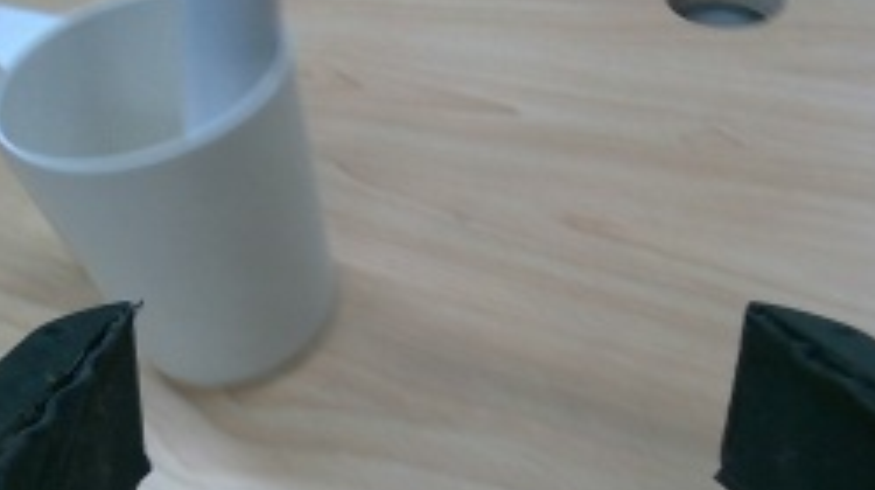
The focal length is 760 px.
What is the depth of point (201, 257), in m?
0.20
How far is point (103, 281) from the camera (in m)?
0.21
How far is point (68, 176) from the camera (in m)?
0.17
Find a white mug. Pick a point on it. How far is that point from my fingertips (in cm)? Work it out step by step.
Where the fingertips would meet: pixel (425, 352), depth ≈ 11.2 cm
White mug: pixel (180, 208), depth ≈ 18.1 cm
Ahead = object depth − fingertip depth = 18.1 − 11.2 = 6.9 cm
Right of the fingertips ≈ -5.3 cm
Down from the fingertips ≈ -2.9 cm
Total distance = √(ahead² + right² + down²) = √(6.9² + (-5.3)² + (-2.9)²) = 9.2 cm
